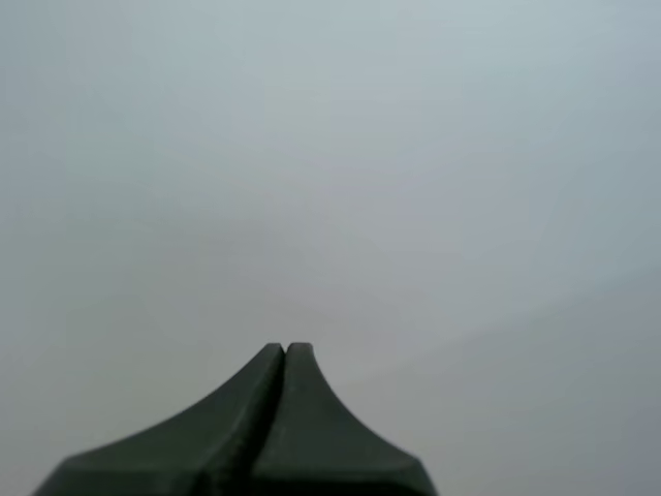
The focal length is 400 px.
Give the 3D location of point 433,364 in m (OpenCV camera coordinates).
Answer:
(0.069, 0.077, 0.276)

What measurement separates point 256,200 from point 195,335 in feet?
0.36

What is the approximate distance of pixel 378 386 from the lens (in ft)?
0.93

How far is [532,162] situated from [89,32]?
263 millimetres

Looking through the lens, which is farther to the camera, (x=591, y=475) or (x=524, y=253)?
(x=591, y=475)

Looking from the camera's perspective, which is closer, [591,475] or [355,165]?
[355,165]

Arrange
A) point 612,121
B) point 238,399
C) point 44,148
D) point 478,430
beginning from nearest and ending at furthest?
1. point 238,399
2. point 612,121
3. point 44,148
4. point 478,430

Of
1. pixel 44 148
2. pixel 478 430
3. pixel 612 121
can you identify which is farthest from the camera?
pixel 478 430

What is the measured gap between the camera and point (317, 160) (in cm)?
23.9

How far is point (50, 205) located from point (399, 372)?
0.853 feet

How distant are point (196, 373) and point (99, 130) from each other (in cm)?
17.6

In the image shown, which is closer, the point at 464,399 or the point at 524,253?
the point at 524,253

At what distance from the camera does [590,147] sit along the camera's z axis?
0.731 ft

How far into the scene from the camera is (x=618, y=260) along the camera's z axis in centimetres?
24.2

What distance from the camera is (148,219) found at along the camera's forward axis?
0.849 feet

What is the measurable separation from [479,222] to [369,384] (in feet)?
0.45

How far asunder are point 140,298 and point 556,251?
10.80 inches

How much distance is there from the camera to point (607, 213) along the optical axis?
0.23m

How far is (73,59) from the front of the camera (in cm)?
23.0

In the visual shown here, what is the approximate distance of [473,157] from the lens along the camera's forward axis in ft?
0.76

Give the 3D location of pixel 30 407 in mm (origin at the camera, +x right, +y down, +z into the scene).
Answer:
(-240, 123, 314)

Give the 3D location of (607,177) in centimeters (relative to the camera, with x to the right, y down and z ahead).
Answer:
(15.7, -4.3, 22.7)

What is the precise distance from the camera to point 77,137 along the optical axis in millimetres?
246
